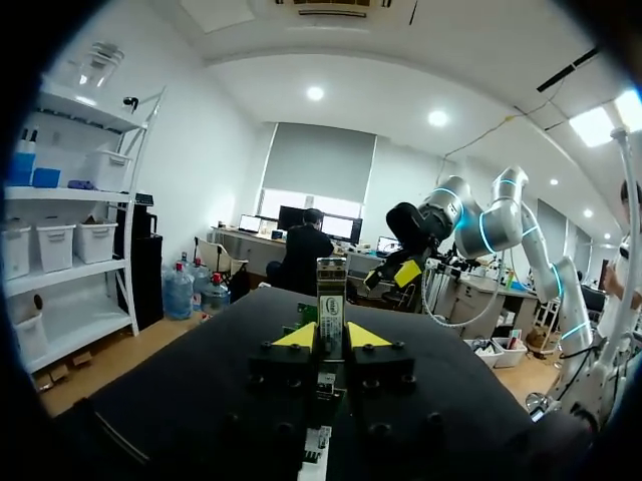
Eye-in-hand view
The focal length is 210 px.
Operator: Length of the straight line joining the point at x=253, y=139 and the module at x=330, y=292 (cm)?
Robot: 362.7 cm
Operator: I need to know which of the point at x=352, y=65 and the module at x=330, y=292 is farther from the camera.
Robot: The point at x=352, y=65
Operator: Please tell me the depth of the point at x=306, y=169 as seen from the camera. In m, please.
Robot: 3.106 m
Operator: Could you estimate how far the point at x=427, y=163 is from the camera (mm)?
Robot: 2978 mm
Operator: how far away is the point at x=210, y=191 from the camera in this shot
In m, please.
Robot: 2.335 m
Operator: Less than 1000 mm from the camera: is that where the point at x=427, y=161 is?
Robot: No
